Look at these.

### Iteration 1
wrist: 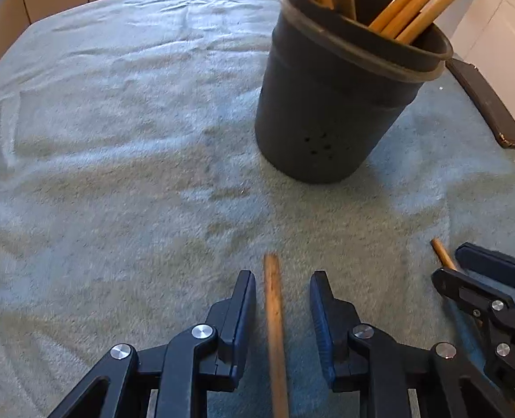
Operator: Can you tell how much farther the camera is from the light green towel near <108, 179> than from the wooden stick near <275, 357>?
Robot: Approx. 1.4 inches
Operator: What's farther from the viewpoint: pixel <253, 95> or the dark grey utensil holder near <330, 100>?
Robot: Pixel <253, 95>
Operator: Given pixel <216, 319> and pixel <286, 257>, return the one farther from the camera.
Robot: Pixel <286, 257>
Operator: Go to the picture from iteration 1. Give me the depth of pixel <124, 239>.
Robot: Approx. 5.2 inches
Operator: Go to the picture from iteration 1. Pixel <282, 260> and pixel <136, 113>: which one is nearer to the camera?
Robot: Pixel <282, 260>

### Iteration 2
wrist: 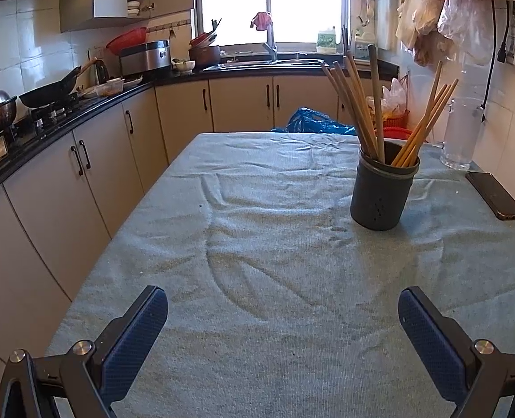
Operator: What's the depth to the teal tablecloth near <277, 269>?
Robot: Approx. 11.9 inches
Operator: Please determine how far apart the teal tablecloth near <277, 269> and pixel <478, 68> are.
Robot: Approx. 34.2 inches
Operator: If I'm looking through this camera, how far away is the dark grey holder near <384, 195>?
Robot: Approx. 12.3 inches
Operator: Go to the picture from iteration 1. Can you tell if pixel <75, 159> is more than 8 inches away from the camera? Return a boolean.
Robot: False
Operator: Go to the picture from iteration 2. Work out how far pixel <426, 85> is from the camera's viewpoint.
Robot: Approx. 37.4 inches
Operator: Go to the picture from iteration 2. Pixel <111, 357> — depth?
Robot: Approx. 2.6 inches
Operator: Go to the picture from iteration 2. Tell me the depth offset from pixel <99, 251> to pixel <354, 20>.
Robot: Approx. 16.0 inches
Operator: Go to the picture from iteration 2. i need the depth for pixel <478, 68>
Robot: Approx. 21.8 inches
